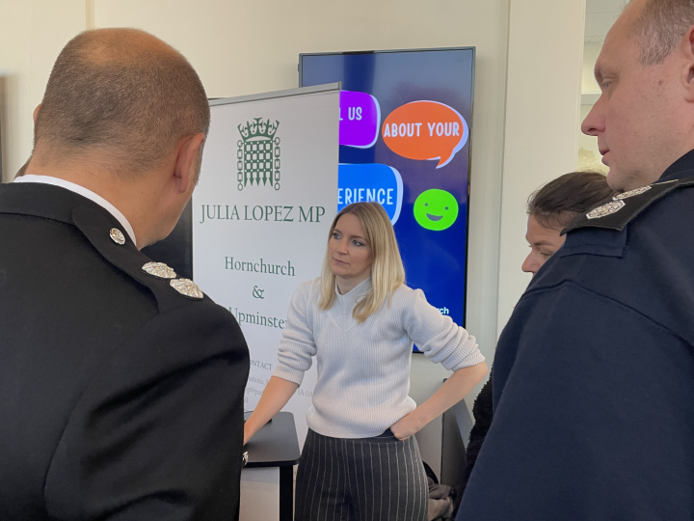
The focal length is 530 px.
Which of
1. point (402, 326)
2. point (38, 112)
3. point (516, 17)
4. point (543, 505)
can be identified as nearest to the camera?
point (543, 505)

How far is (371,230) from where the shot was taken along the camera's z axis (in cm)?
204

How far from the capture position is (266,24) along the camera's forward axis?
3.14 m

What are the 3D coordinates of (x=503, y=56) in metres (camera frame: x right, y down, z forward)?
(0.85, -1.11, 2.91)

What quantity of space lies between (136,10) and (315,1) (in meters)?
1.17

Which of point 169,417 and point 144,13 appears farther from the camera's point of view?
point 144,13

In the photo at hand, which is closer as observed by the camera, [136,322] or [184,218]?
[136,322]

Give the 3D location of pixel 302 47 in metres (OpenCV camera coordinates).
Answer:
(-0.27, -1.25, 3.11)

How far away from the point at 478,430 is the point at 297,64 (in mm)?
2376

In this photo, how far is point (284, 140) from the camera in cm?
223

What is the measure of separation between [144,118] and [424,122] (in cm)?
233

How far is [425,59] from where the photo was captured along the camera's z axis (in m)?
2.89

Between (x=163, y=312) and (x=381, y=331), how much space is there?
1.27m

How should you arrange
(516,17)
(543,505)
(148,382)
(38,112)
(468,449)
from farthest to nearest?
(516,17), (468,449), (38,112), (148,382), (543,505)

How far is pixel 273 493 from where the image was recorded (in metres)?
1.58

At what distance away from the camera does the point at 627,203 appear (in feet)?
1.80

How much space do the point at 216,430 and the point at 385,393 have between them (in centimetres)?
122

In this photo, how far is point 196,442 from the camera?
2.24 feet

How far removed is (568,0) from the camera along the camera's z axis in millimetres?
2794

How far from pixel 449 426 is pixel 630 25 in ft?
8.88

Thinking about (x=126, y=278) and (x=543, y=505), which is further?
(x=126, y=278)

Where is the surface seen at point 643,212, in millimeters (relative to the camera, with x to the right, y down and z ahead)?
(294, -47, 536)

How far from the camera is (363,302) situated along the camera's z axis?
6.32 ft
